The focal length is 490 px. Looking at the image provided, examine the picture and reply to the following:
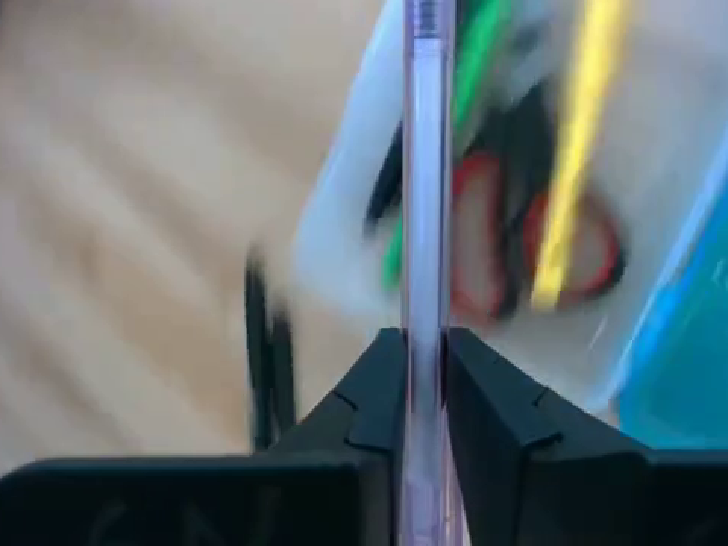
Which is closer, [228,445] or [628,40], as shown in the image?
[628,40]

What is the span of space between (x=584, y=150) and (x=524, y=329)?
0.076 m

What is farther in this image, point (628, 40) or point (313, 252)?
point (313, 252)

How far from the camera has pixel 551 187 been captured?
0.194 meters

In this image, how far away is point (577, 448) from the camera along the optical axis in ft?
0.189

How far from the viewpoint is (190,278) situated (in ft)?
0.886

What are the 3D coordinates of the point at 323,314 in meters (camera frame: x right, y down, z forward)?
(-0.019, 0.020, 0.237)

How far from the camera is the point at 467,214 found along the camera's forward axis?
8.03 inches

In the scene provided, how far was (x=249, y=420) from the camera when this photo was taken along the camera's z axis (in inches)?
9.85

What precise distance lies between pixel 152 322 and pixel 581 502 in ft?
0.889

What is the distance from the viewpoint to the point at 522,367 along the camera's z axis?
0.659ft

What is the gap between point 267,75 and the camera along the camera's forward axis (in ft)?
0.840

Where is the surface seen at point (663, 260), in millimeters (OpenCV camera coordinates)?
(115, -5, 183)

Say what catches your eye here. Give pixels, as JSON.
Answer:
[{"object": "clear pen", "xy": [425, 181]}]

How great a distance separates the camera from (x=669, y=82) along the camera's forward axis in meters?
0.185

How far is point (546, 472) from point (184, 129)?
273 mm

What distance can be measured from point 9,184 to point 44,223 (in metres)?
0.045

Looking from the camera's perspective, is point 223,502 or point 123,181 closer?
point 223,502
